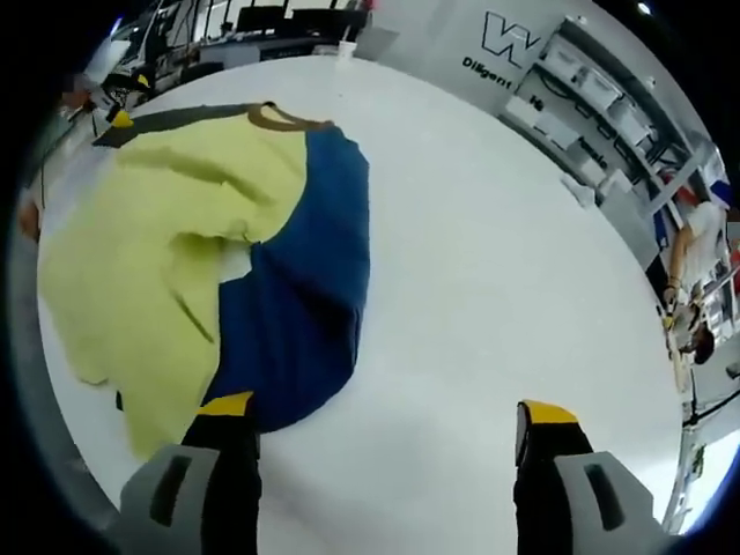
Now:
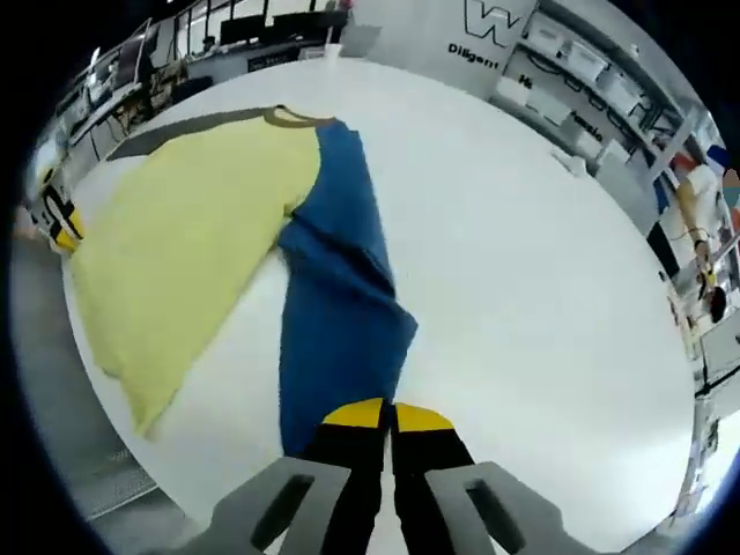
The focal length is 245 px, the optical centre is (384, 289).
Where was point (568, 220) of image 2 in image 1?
[577, 259]
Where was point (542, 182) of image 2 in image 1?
[553, 213]
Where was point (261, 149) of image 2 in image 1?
[238, 155]
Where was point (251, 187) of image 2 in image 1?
[217, 206]
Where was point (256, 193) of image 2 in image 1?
[221, 215]
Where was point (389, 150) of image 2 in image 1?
[390, 167]
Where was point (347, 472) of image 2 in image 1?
on the gripper
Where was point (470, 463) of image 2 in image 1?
on the gripper
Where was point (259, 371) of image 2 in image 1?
hidden
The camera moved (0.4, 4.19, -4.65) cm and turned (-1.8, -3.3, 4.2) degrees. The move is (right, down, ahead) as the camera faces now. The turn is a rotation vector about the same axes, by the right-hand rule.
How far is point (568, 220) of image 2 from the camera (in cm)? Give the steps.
In image 1: (577, 259)
Lens distortion: too large to triangulate
Depth ≈ 34.7 cm
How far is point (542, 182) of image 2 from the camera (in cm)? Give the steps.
In image 1: (553, 213)
Lens distortion: too large to triangulate
Depth ≈ 39.2 cm
